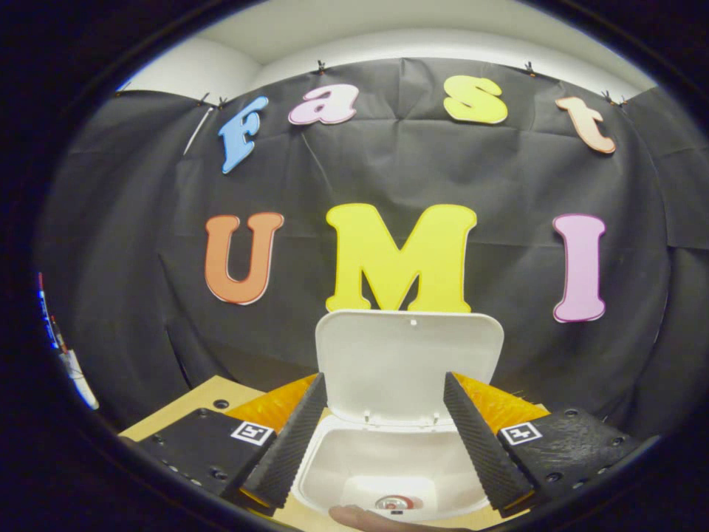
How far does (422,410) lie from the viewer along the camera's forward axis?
22.6 cm

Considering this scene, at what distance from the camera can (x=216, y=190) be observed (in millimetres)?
684

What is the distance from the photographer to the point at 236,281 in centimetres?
64.9

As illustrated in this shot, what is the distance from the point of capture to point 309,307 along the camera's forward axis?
60.0cm

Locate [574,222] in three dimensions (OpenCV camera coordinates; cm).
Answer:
(52.9, -13.1, 37.7)

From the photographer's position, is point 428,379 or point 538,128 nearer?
point 428,379

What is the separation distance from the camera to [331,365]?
227mm

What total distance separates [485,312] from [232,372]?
33.02 inches

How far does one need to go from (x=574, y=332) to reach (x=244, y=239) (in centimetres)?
97.2

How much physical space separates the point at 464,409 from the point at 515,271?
48.5cm

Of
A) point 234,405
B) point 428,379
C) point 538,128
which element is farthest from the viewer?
point 234,405

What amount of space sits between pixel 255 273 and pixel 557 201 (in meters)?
0.846

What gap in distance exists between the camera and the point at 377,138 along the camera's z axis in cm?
55.1

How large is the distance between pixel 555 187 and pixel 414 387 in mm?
618

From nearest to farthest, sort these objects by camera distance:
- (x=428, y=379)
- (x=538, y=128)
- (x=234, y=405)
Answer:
(x=428, y=379) < (x=538, y=128) < (x=234, y=405)

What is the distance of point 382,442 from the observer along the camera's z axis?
0.231 meters

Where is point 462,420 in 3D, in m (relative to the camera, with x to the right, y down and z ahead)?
(0.054, 0.094, 0.090)

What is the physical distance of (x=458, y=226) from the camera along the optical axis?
1.623 ft

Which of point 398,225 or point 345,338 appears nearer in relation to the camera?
point 345,338

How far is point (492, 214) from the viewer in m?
0.471

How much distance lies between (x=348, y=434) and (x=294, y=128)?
2.810ft

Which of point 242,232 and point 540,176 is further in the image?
point 242,232

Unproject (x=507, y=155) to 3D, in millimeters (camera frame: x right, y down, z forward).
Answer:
(380, -337, 453)
